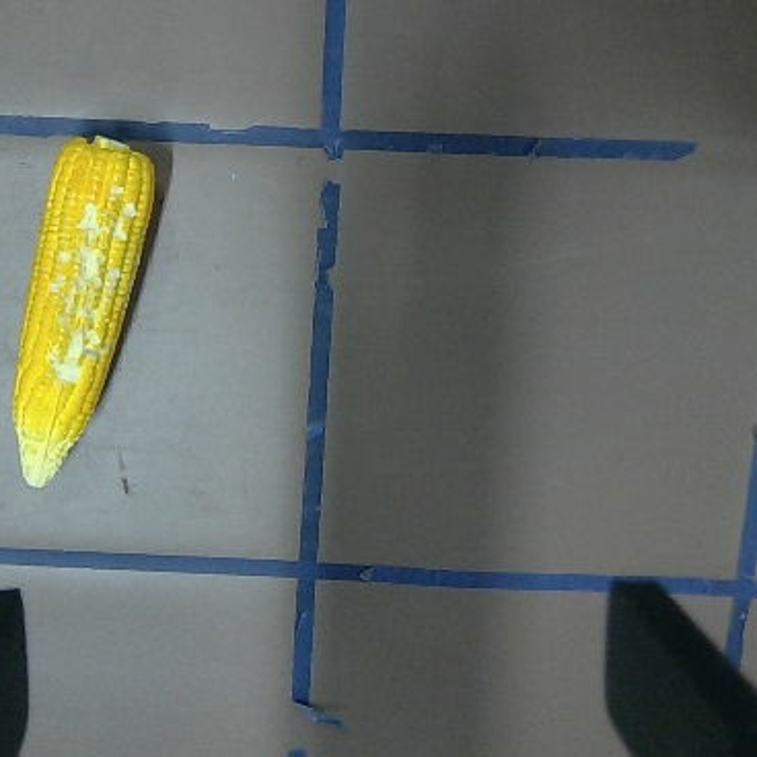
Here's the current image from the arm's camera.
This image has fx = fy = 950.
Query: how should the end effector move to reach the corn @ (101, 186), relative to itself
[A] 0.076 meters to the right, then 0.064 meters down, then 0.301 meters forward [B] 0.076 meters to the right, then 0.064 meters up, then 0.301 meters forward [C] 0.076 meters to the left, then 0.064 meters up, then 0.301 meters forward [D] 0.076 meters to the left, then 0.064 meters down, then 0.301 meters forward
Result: [C]
